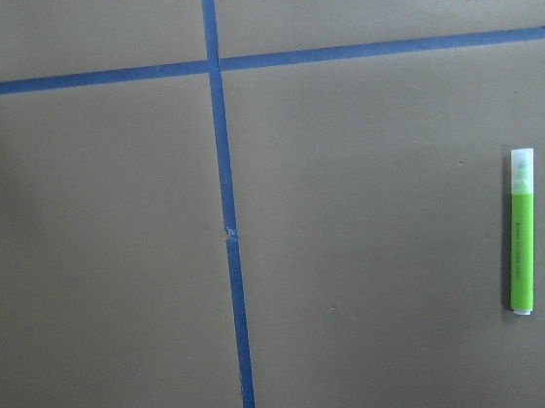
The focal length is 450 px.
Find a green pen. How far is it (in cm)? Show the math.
Position in the image: (522, 231)
Edge pixels: (521, 149), (521, 314)
Span in pixels = 314 - 149 = 165 px
Physical span ~ 13.5 cm
Depth = focal length * physical span / span in pixels = 450 * 13.5 / 165 = 36.8 cm
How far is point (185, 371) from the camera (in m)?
0.375
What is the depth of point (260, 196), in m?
0.367
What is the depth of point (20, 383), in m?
0.375
